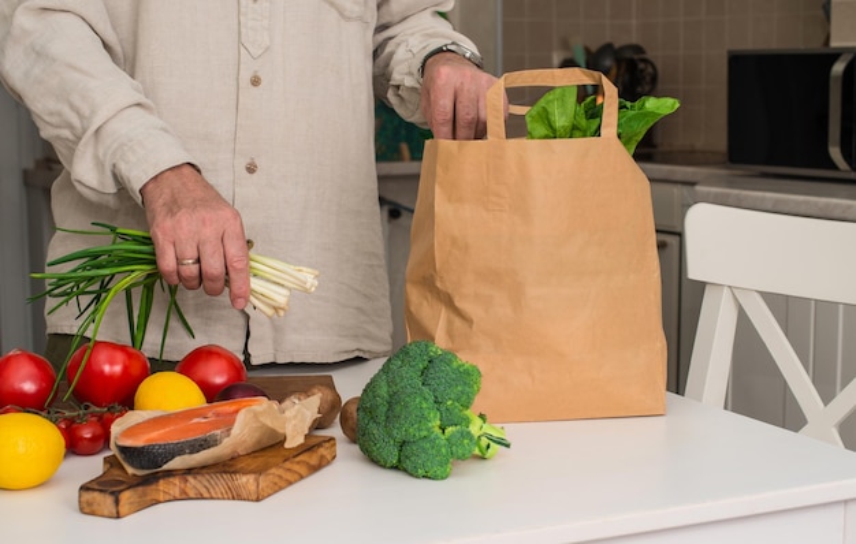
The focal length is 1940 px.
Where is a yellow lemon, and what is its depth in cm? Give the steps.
Position in the image: (167, 392)
Endpoints: (134, 395), (201, 391)
Span in the image = √((201 − 134)² + (395 − 391)²) = 67 px
Actual span ≈ 6.7 cm
Depth = focal length × actual span ÷ span in the image = 1940 × 6.7 ÷ 67 = 194.0 cm
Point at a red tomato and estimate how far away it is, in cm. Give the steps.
Position in the image: (107, 373)
Endpoints: (66, 379), (149, 368)
Span in the image = √((149 − 66)² + (379 − 368)²) = 84 px
Actual span ≈ 8.7 cm
Depth = focal length × actual span ÷ span in the image = 1940 × 8.7 ÷ 84 = 200.9 cm
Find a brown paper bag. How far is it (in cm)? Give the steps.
Position in the image: (542, 265)
Endpoints: (492, 88), (583, 416)
Span in the image = √((583 − 492)² + (416 − 88)²) = 340 px
Actual span ≈ 35.7 cm
Depth = focal length × actual span ÷ span in the image = 1940 × 35.7 ÷ 340 = 203.7 cm
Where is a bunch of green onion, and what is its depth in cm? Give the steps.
Position in the image: (145, 278)
Endpoints: (33, 275), (315, 286)
Span in the image = √((315 − 33)² + (286 − 275)²) = 282 px
Actual span ≈ 30.8 cm
Depth = focal length × actual span ÷ span in the image = 1940 × 30.8 ÷ 282 = 211.9 cm
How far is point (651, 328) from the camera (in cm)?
207.3
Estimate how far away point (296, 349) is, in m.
2.374
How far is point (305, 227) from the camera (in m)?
2.394
